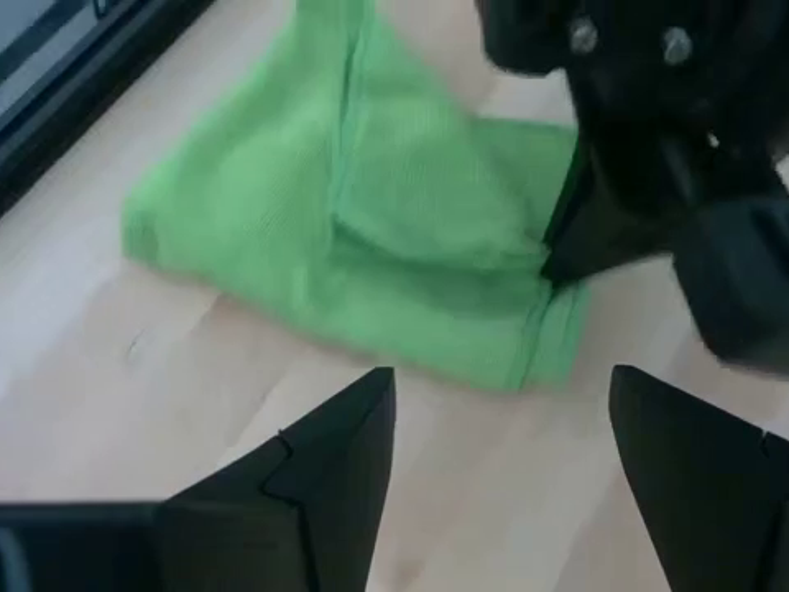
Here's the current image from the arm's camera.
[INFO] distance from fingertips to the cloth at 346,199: 0.152m.
